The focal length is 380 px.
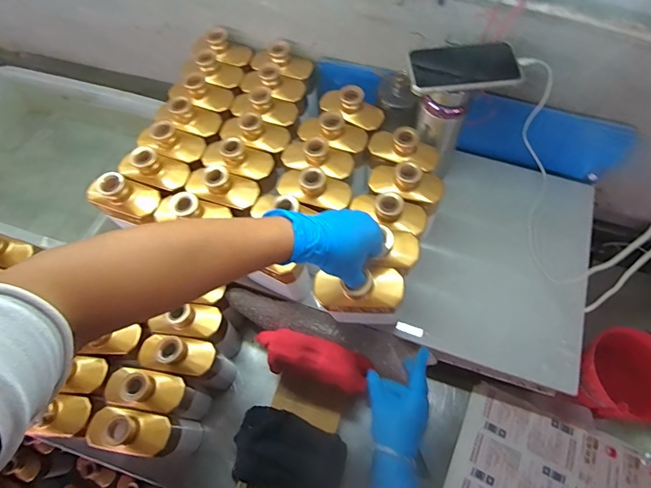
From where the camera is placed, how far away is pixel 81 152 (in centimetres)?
89.8

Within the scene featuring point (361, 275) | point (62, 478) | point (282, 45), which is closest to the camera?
point (361, 275)

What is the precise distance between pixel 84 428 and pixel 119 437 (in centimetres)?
7.5

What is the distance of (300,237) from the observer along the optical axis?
0.358 metres

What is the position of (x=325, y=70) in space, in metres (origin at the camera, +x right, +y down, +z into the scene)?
(0.003, -0.318, 0.699)

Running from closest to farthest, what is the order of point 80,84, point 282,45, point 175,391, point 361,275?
point 361,275
point 175,391
point 282,45
point 80,84

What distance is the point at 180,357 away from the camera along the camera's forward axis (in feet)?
1.960

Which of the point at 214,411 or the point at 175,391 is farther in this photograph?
the point at 214,411

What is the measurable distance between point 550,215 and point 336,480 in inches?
22.43

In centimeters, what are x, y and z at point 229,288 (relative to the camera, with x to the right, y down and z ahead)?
(-15.9, 7.4, 65.9)

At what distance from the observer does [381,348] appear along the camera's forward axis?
61.0cm

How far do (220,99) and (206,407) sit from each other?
1.772 ft

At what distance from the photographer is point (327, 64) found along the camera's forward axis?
2.277 ft

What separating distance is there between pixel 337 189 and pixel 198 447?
0.499m

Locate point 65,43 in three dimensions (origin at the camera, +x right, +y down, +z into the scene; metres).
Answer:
(-0.554, -0.433, 0.876)

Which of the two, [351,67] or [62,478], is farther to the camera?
[62,478]

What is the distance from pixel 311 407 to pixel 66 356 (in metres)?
0.494

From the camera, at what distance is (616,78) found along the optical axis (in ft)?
1.742

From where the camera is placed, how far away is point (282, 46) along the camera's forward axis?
670 mm

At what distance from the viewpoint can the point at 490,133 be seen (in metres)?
0.668

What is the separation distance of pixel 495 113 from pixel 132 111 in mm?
821

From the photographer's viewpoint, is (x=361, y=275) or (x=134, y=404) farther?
(x=134, y=404)

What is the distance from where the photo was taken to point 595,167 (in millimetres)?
687
